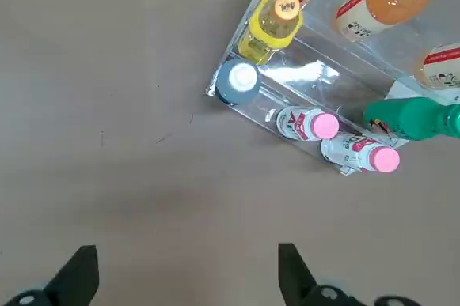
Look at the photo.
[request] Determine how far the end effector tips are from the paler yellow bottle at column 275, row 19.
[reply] about 28.2 centimeters
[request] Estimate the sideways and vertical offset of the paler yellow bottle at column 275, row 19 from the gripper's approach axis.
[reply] 8.5 centimeters to the right, then 16.7 centimeters up
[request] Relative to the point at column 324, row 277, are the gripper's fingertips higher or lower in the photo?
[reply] higher
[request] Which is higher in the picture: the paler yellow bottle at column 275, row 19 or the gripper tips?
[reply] the paler yellow bottle at column 275, row 19
